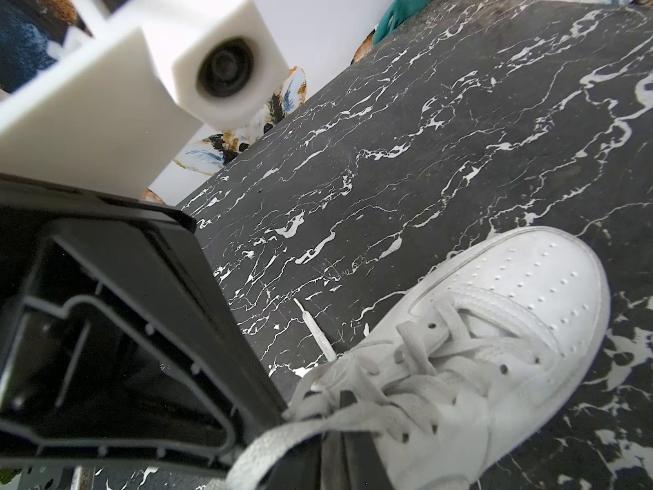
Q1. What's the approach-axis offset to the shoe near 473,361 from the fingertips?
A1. 2.1 cm

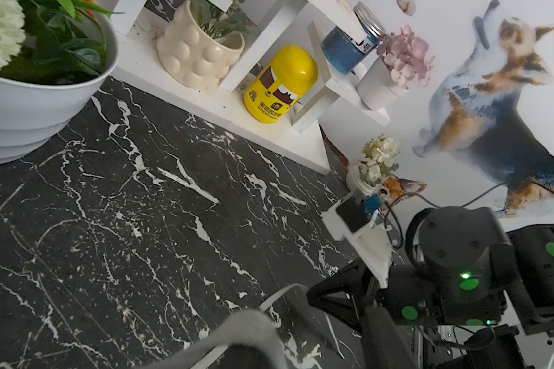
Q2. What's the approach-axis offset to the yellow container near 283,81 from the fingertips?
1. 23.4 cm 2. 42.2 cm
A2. 2. 42.2 cm

